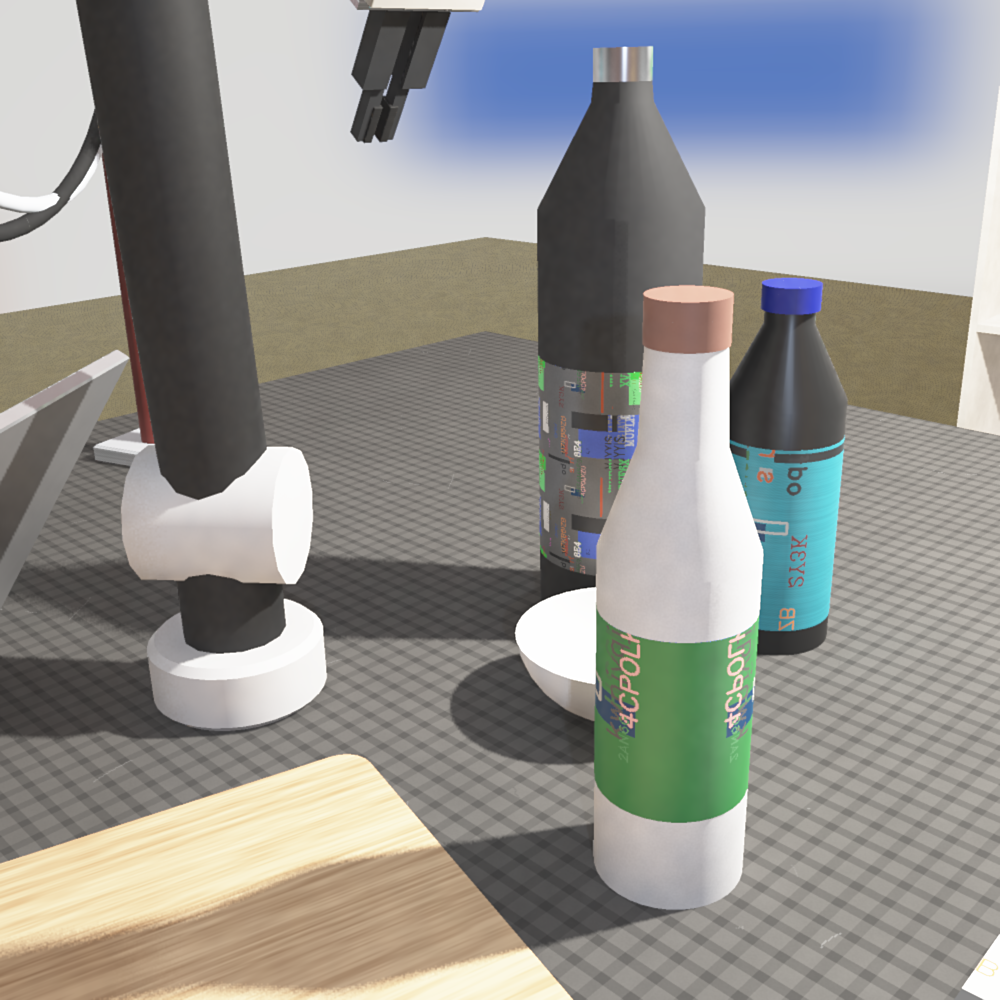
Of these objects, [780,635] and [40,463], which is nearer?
[40,463]

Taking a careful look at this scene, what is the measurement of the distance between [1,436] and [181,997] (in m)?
0.24

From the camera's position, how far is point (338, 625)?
2.193 feet

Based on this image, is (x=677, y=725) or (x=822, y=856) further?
(x=822, y=856)

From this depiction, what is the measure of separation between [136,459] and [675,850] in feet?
1.01

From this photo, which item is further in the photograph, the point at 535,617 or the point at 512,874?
the point at 535,617

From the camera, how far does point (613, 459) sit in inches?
23.77

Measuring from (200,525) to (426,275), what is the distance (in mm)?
4870

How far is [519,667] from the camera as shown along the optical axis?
617 mm

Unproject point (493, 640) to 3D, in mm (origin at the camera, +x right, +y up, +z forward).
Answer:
(-4, -79, 647)

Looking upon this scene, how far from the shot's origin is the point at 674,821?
424 mm

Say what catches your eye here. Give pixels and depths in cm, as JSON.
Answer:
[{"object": "bottle", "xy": [790, 463], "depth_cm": 58.4}]

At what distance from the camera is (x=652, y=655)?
15.84 inches

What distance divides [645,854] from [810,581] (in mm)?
228

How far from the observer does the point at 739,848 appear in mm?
446

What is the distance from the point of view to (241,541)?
0.53 m

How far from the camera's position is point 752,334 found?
4011 mm

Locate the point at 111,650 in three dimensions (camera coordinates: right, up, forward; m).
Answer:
(-0.219, -0.085, 0.645)
